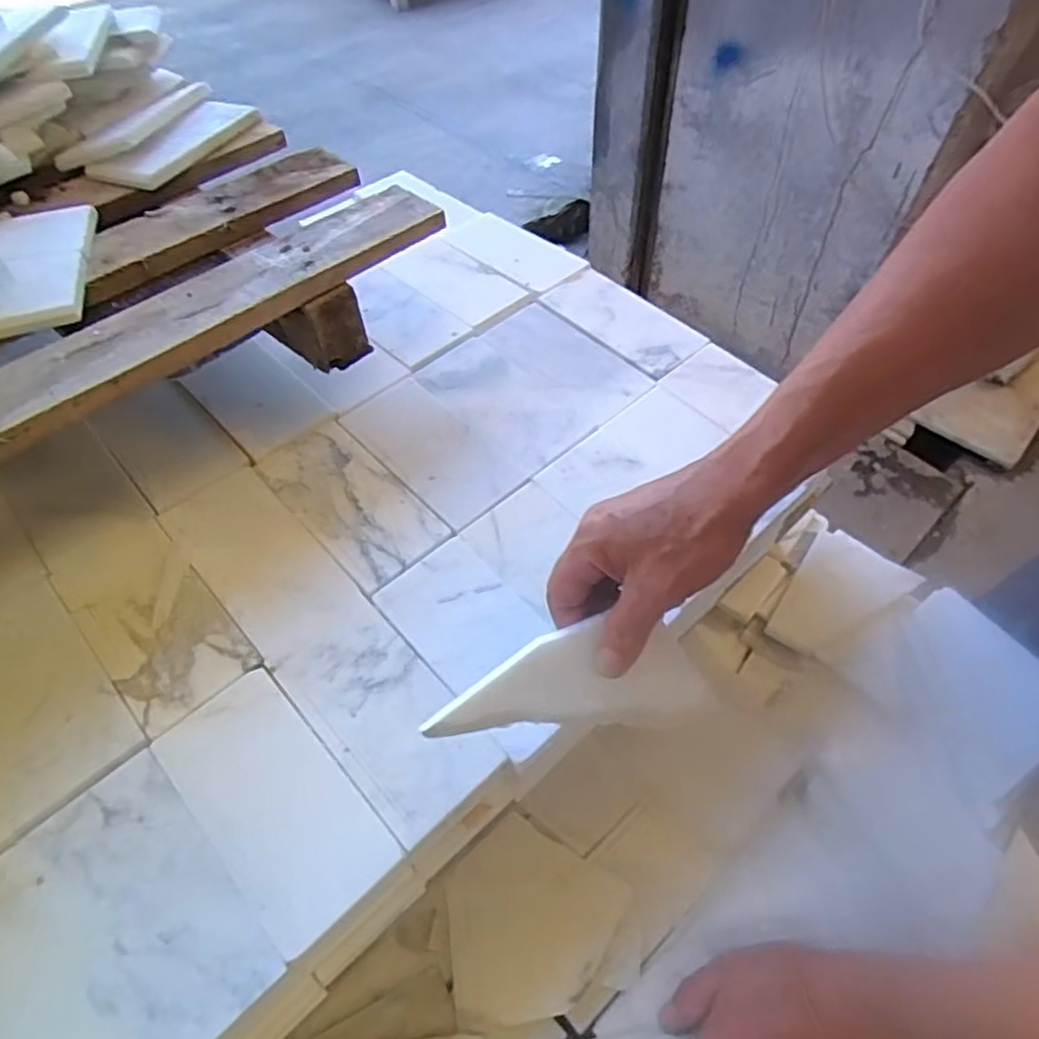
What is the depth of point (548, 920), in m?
0.471
